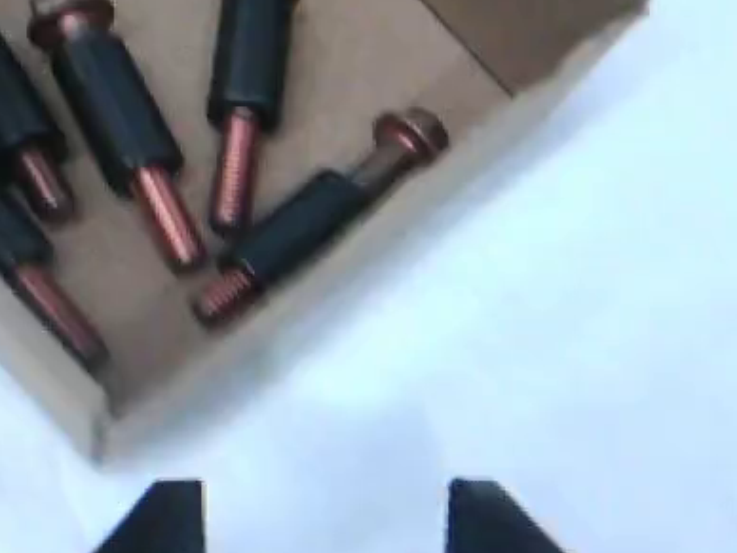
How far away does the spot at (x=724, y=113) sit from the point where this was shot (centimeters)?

The depth is 26.4 cm.

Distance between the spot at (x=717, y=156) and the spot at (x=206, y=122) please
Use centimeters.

Just about 13.7 cm.

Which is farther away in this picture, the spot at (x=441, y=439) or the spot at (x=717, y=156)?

My answer is the spot at (x=717, y=156).

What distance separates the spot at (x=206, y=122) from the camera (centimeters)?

Close to 21.8 cm.

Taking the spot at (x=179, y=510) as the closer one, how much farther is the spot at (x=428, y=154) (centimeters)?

About 11.6 cm further away.

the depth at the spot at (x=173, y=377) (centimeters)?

15.0 cm.

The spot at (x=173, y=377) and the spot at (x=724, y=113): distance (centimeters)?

Looks like 18.2 cm.

